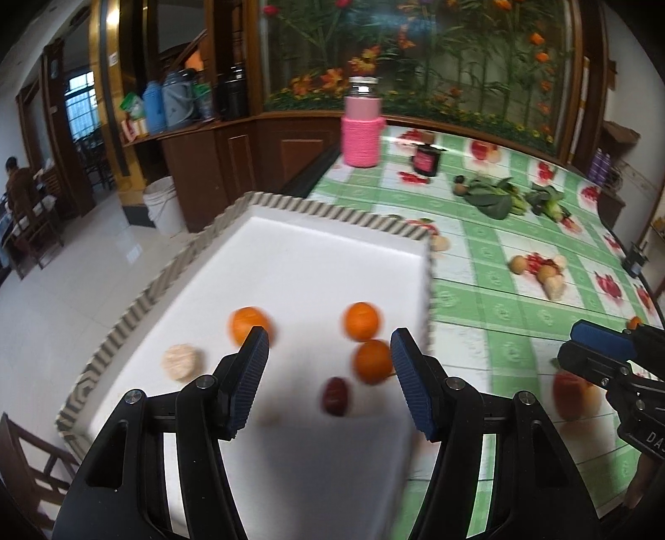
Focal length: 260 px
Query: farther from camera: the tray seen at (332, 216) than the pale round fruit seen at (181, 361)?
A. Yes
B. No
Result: A
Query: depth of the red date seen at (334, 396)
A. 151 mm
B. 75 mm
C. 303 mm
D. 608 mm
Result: A
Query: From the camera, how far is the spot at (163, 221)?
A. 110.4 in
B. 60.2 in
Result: B
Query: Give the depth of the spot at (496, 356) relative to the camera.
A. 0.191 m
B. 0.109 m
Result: A
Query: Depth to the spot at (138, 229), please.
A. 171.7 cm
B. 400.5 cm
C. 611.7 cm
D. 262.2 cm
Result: A
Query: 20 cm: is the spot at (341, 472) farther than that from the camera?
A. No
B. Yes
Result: A
